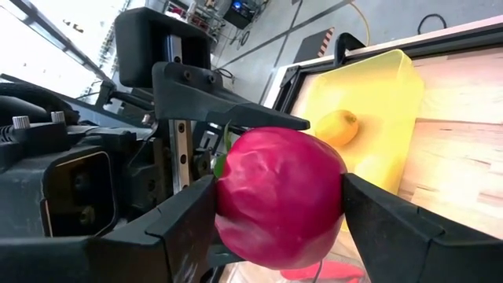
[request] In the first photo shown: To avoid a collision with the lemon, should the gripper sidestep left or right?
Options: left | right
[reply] left
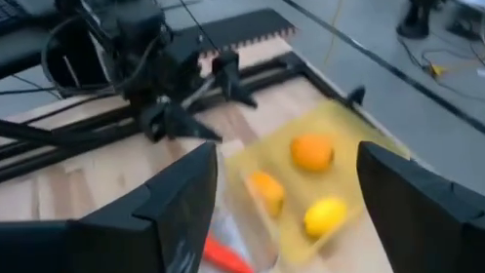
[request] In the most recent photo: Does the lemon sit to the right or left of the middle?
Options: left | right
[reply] right
